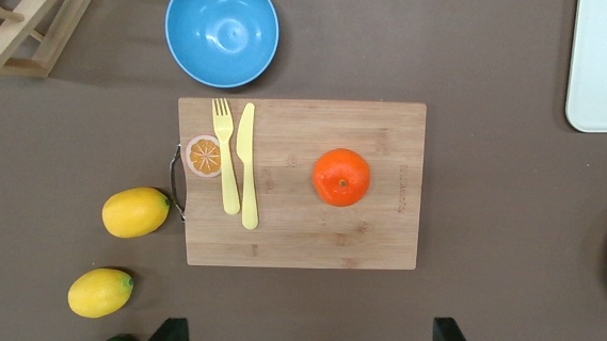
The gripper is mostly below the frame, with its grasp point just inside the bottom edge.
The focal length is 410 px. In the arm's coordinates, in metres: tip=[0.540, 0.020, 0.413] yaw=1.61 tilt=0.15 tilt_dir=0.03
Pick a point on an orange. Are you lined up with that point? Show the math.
Orange: pixel (340, 176)
Spot straight below the gripper: (330, 149)
Error right in the picture ≈ 0.012 m
Error up in the picture ≈ -0.026 m
Picture right, in the arm's axes = (cos(yaw), sin(yaw)) = (cos(1.61), sin(1.61)) = (-0.039, 0.999)
Picture up, in the arm's axes = (-sin(yaw), cos(yaw)) = (-0.999, -0.039)
Move = error right × picture right + error up × picture up = 0.012 × (-0.039, 0.999) + (-0.026) × (-0.999, -0.039) = (0.026, 0.013) m
Target = tip + move = (0.540, 0.020) + (0.026, 0.013) = (0.566, 0.033) m
Length of the move = √(0.026² + 0.013²) = 0.029 m
Lined up (within 0.02 m)? 0.029 ≥ 0.02, so no
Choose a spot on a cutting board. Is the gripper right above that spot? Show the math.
Cutting board: pixel (303, 232)
Spot straight below the gripper: (330, 149)
Error right in the picture ≈ -0.042 m
Error up in the picture ≈ -0.122 m
Picture right, in the arm's axes = (cos(yaw), sin(yaw)) = (cos(1.61), sin(1.61)) = (-0.039, 0.999)
Picture up, in the arm's axes = (-sin(yaw), cos(yaw)) = (-0.999, -0.039)
Move = error right × picture right + error up × picture up = -0.042 × (-0.039, 0.999) + (-0.122) × (-0.999, -0.039) = (0.124, -0.037) m
Target = tip + move = (0.540, 0.020) + (0.124, -0.037) = (0.664, -0.017) m
Length of the move = √(0.124² + (-0.037)²) = 0.129 m
Lined up (within 0.02 m)? 0.129 ≥ 0.02, so no
